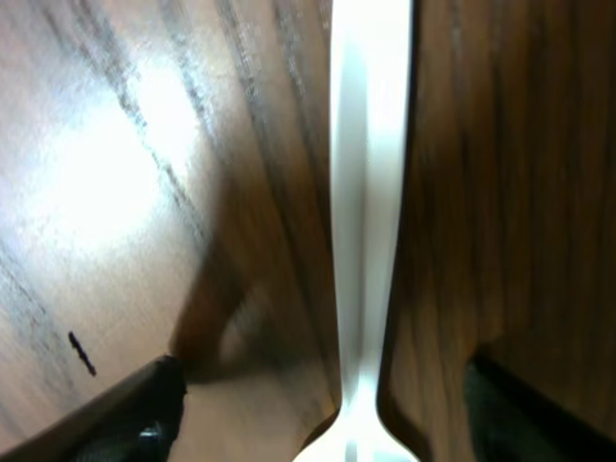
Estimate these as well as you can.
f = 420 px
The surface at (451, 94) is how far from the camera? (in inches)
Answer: That's 2.6 inches.
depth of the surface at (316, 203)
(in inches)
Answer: The surface at (316, 203) sits about 3.0 inches away.
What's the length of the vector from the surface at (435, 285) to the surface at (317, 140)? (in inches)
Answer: About 1.5 inches.
